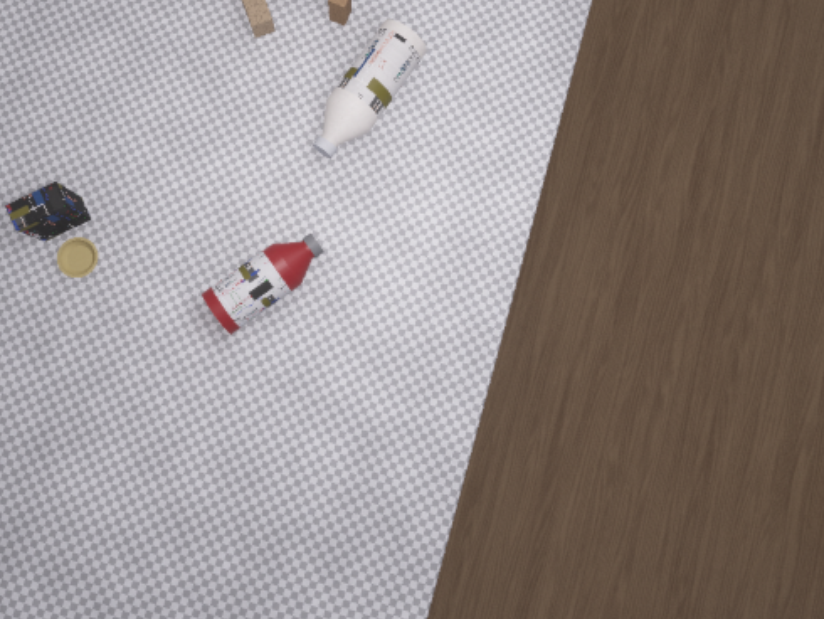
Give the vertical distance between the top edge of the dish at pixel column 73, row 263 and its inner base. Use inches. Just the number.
0.3
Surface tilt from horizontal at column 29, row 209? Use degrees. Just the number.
0
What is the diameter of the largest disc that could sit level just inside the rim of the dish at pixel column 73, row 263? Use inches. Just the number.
1.8
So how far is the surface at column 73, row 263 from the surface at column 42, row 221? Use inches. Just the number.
3.4
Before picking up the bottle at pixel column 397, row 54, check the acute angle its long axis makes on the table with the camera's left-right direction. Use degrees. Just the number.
56
